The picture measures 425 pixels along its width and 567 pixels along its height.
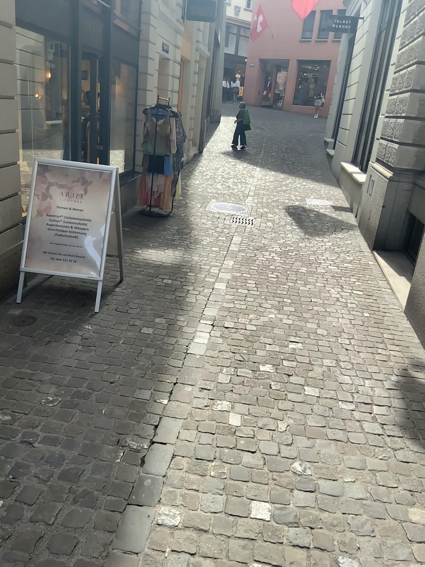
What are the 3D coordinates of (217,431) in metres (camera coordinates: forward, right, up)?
(2.44, 0.03, -0.80)

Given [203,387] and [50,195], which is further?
[50,195]

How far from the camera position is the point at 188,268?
190 inches

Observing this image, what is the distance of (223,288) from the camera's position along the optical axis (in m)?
4.41

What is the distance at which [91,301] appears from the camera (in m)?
3.84

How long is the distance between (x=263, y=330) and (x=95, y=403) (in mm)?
1554

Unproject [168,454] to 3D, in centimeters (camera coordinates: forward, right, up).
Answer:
(225, -21, -84)

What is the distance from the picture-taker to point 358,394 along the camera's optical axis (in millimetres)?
2918

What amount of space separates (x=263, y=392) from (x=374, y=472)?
0.78 meters

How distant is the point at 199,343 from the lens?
3.38m

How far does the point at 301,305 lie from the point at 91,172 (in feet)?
7.02

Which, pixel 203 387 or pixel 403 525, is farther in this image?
pixel 203 387

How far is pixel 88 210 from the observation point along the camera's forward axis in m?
3.76

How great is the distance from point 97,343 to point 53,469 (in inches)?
47.9

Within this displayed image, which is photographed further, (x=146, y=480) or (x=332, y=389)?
(x=332, y=389)

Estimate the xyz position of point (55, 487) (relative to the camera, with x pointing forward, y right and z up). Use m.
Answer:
(1.97, -0.65, -0.88)

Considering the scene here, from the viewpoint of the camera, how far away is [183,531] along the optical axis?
182cm

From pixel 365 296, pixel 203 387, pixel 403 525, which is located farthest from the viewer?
pixel 365 296

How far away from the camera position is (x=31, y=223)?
372 centimetres

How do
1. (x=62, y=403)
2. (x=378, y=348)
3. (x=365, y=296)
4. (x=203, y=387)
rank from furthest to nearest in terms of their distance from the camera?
1. (x=365, y=296)
2. (x=378, y=348)
3. (x=203, y=387)
4. (x=62, y=403)

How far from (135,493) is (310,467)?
83cm

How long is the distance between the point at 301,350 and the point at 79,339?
1576 mm

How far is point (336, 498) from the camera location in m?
2.07
